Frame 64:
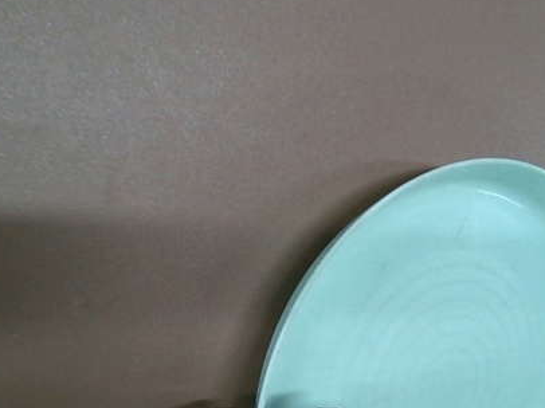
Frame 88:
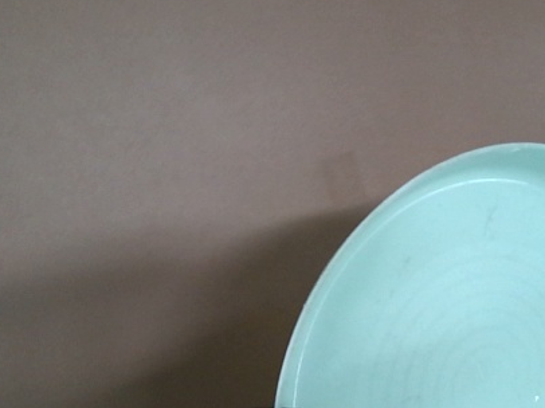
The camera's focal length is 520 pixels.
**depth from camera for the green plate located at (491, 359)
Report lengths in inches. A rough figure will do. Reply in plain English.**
The green plate located at (491, 359) sits about 7 inches away.

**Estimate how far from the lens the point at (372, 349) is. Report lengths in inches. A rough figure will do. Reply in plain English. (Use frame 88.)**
7 inches, roughly.

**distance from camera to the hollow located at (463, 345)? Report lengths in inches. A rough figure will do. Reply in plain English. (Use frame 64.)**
Roughly 8 inches.

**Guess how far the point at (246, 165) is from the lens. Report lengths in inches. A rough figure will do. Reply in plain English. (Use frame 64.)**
6 inches.

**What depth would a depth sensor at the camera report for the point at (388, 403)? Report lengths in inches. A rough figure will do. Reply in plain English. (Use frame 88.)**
Close to 7 inches.

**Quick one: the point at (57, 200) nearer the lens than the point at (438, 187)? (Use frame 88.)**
nope

